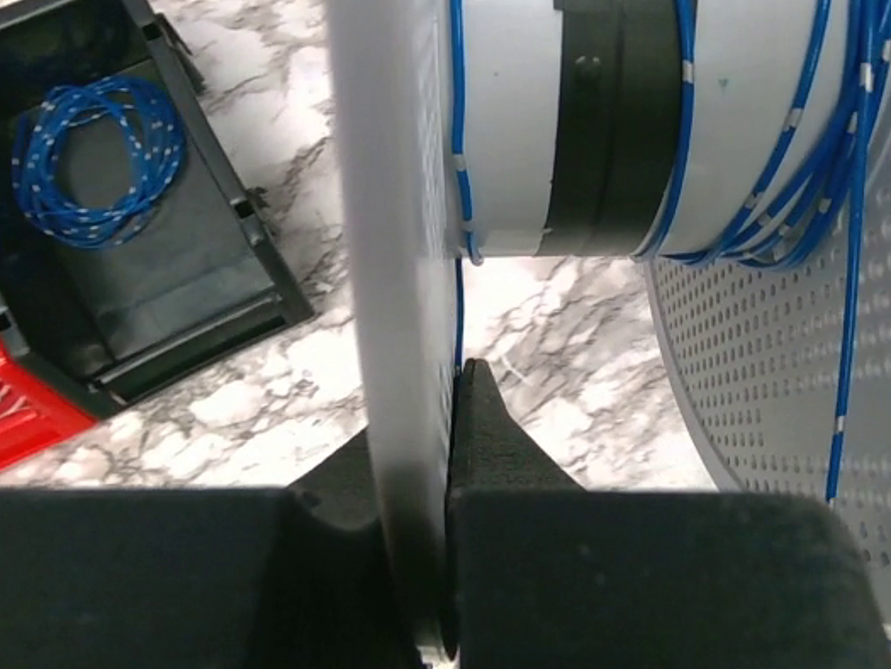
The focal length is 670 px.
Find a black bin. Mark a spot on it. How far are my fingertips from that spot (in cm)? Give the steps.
Where the fingertips would meet: pixel (454, 372), depth ≈ 14.9 cm
Black bin: pixel (107, 323), depth ≈ 35.9 cm
Ahead = object depth − fingertip depth = 35.9 − 14.9 = 21.0 cm
Right of the fingertips ≈ -19.8 cm
Down from the fingertips ≈ 0.0 cm
Total distance = √(ahead² + right² + down²) = √(21.0² + (-19.8)² + 0.0²) = 28.9 cm
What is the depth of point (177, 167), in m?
0.361
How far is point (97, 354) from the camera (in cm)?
34.4
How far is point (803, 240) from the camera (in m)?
0.101
